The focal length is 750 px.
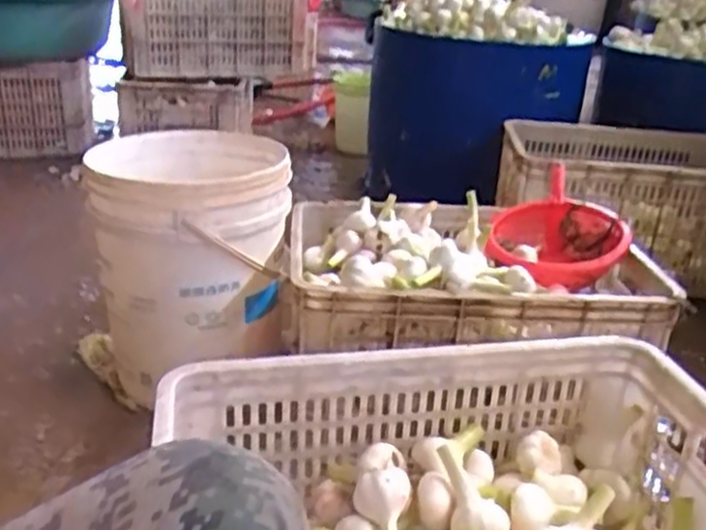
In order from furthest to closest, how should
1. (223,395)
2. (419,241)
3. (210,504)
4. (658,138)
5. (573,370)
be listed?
(658,138)
(419,241)
(573,370)
(223,395)
(210,504)

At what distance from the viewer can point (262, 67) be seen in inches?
95.97

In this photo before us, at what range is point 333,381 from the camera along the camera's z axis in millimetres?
782

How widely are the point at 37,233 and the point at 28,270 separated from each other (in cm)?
32.4

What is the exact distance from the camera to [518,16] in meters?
1.900

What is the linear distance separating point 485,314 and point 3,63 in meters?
2.035

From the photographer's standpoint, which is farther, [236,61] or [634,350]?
[236,61]

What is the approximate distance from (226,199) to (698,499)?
684 mm

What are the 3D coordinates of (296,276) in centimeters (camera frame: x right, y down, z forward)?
(-7.4, 1.4, 97.7)

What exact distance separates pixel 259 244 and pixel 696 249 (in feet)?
3.690

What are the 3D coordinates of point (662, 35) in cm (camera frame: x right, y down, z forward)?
(90.4, -67.0, 219.3)

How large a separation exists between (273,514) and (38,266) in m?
1.603

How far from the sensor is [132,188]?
1020mm

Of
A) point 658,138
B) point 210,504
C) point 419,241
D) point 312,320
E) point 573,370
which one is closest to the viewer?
point 210,504

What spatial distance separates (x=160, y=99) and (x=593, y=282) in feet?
5.011

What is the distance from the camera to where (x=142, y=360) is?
1.136 meters

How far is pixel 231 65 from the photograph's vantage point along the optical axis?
2428mm

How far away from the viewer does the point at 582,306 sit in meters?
0.984

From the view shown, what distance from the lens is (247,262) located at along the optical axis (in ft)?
3.596

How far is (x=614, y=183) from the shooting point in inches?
65.83

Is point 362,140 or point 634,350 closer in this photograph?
point 634,350

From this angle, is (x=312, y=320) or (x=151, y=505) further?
(x=312, y=320)

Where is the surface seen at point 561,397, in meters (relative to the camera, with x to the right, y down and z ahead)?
(0.238, 0.152, 0.859)
